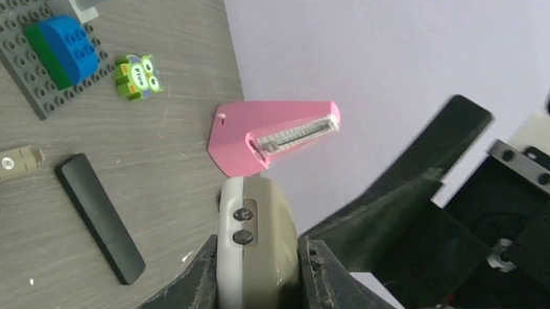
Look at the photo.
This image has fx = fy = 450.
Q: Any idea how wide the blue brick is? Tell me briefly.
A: It's about 3.6 centimeters across.
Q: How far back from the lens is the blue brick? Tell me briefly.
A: 42.5 centimeters from the camera.
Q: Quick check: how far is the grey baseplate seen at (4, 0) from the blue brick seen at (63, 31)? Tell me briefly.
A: Close to 5.8 centimeters.
